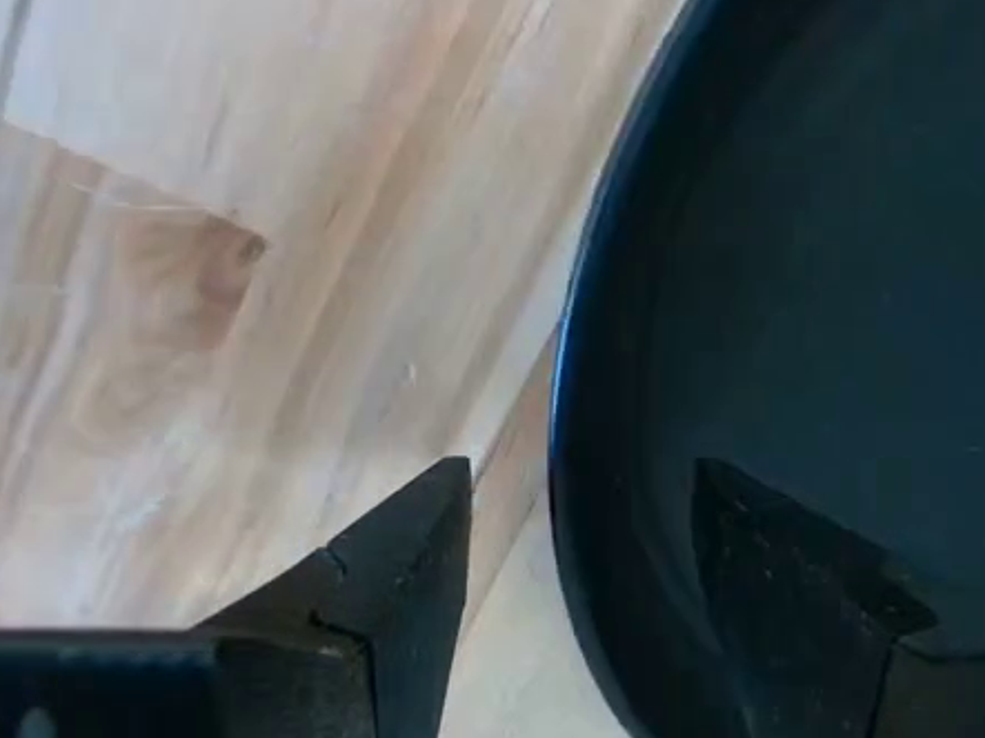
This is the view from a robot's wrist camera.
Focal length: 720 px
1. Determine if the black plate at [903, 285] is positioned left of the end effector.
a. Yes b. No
b.
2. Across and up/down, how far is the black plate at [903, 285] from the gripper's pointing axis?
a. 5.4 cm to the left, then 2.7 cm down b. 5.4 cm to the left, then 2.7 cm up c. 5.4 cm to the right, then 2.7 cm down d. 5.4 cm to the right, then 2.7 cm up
d.
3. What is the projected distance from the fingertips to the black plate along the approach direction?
2.3 cm
